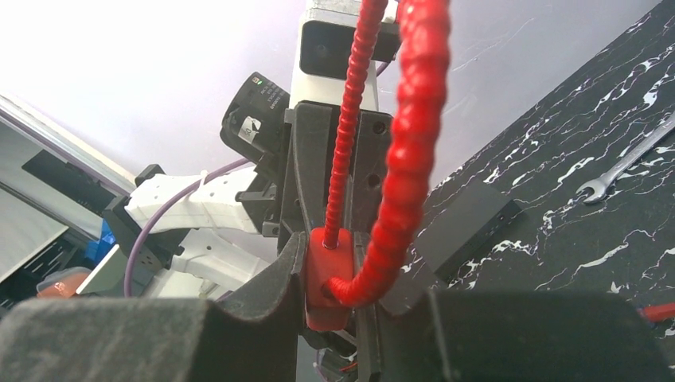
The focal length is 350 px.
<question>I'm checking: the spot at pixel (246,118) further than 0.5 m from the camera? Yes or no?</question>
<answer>no</answer>
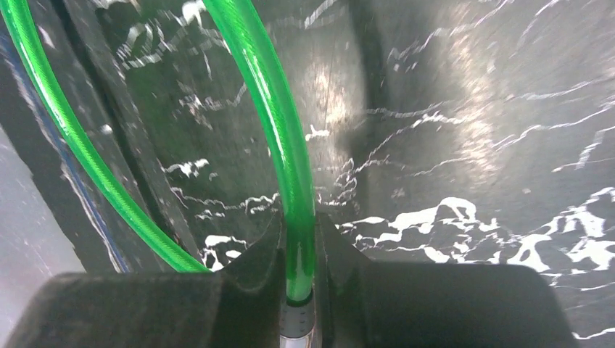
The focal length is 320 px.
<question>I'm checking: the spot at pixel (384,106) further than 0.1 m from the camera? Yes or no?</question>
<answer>yes</answer>
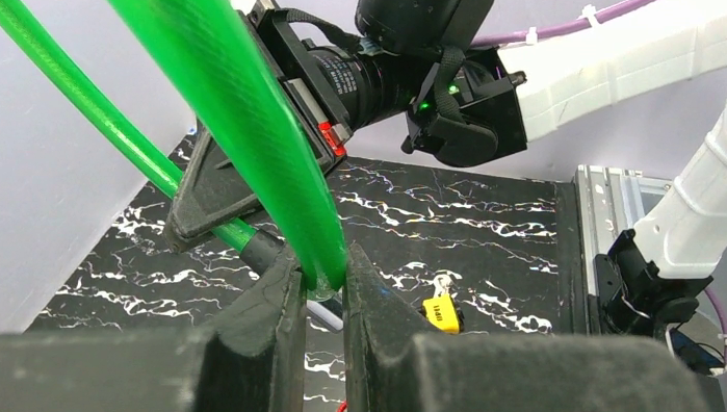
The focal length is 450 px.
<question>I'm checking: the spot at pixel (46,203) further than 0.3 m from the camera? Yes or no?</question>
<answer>yes</answer>
